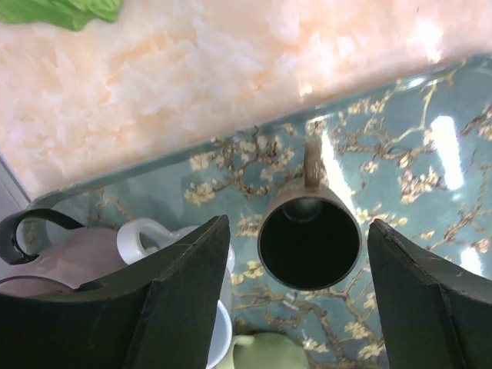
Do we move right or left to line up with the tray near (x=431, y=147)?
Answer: right
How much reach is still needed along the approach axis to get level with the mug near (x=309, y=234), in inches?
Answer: 2.6 in
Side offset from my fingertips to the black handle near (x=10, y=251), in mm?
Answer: left: 186 mm
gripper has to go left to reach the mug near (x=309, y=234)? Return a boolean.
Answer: false
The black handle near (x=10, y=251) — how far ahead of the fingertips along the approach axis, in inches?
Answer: 0.9 in
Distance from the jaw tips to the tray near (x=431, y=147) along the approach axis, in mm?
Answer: 127 mm
